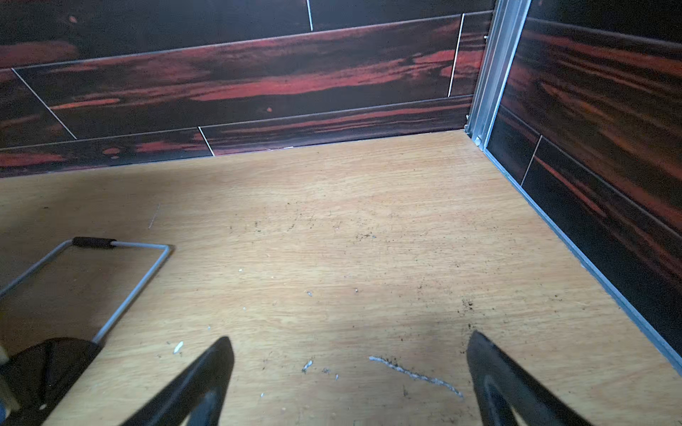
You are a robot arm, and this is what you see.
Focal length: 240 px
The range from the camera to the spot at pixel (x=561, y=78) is 29.0 centimeters.
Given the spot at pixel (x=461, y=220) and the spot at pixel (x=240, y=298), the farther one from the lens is the spot at pixel (x=461, y=220).
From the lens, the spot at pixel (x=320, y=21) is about 35.2 centimeters away.
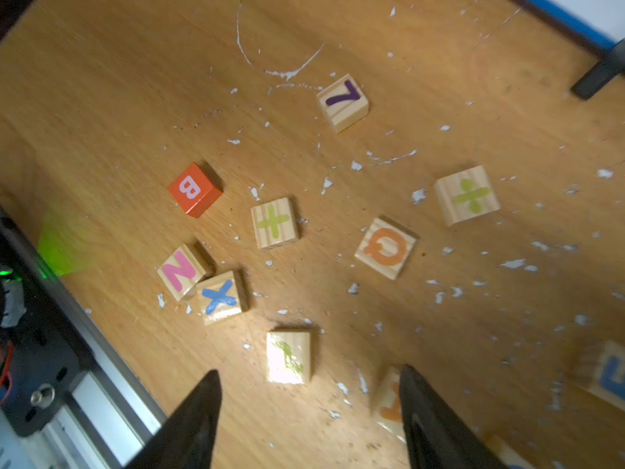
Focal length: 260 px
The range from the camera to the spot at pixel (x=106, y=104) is 24.4 centimeters.
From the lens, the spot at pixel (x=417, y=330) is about 17.7 centimeters away.
